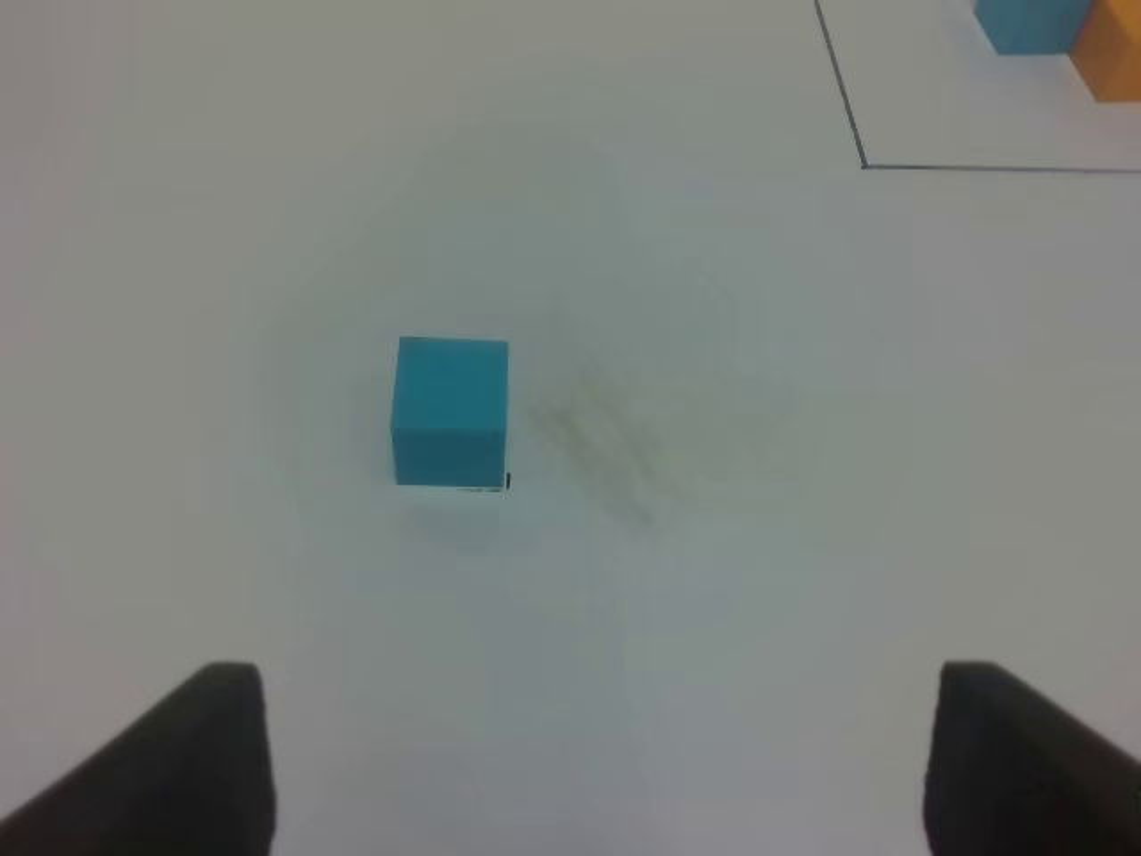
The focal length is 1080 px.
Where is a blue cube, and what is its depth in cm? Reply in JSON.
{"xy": [451, 411], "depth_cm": 37.9}
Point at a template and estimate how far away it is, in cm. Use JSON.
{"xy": [1050, 27], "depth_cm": 56.5}
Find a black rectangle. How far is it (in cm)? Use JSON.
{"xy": [863, 164], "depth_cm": 51.8}
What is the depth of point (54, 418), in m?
0.418
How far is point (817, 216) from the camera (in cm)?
49.7
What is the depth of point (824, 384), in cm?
44.4
